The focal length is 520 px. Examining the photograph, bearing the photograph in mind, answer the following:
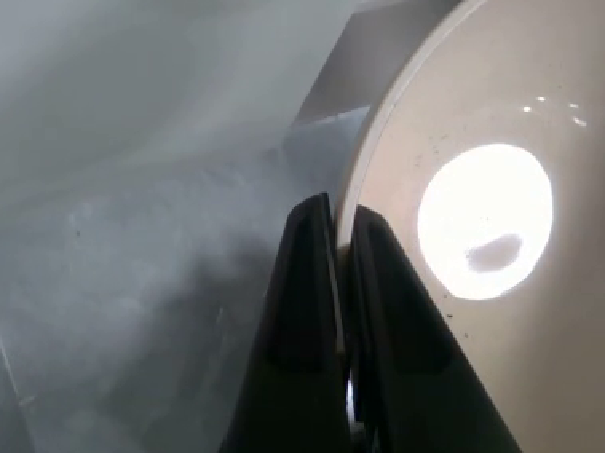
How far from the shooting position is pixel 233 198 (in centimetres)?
77.8

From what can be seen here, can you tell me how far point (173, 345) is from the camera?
0.743 m

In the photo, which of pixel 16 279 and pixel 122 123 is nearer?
pixel 122 123

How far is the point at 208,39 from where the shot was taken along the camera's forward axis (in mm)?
282

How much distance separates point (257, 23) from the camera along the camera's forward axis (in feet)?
0.931

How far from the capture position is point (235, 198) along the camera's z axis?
2.555 feet

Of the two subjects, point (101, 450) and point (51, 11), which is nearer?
point (51, 11)

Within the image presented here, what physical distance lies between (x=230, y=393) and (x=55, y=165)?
18.51 inches

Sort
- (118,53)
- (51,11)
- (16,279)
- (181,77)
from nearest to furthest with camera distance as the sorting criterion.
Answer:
(51,11) → (118,53) → (181,77) → (16,279)

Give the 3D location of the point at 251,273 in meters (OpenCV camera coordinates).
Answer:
(-0.078, 0.072, 0.774)

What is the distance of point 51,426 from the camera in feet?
2.297

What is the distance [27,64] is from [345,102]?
20.34 inches

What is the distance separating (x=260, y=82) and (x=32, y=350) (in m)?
0.546

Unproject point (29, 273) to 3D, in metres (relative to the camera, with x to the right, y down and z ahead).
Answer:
(-0.382, 0.067, 0.712)

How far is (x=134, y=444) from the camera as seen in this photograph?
720 millimetres

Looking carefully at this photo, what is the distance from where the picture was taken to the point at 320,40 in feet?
1.131

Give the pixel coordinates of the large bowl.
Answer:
(596, 244)

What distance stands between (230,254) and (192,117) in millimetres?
388
